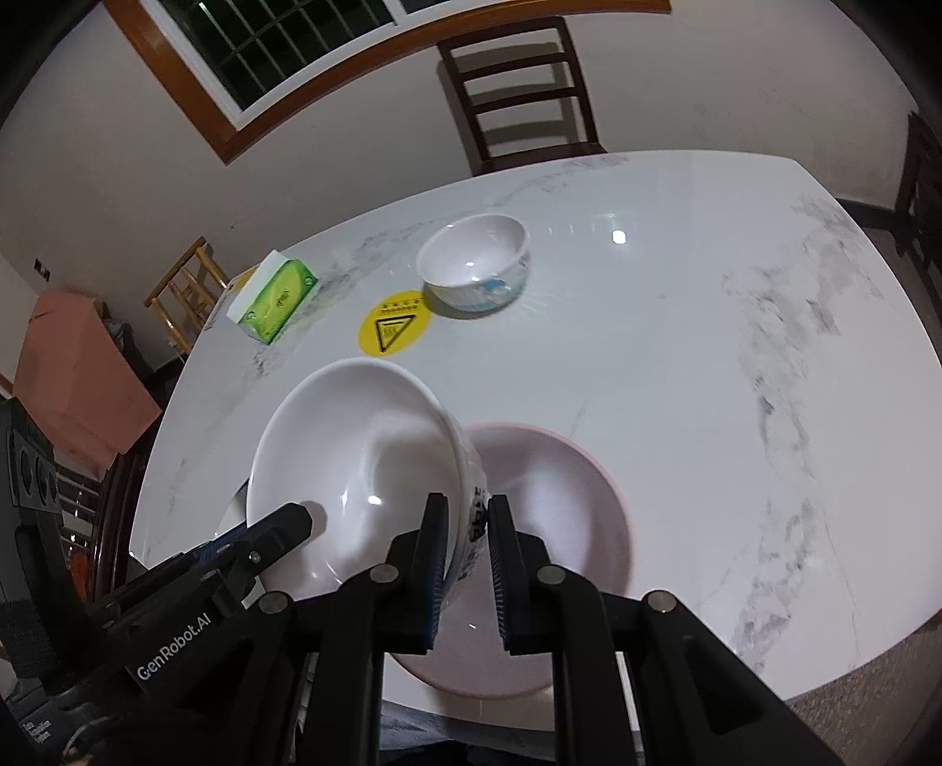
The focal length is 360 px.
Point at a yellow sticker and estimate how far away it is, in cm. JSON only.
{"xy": [397, 320], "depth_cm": 40.6}
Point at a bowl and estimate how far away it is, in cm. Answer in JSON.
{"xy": [476, 264], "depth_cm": 38.3}
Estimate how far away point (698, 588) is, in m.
0.182
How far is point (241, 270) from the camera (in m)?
1.311
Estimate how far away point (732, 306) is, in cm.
26.3
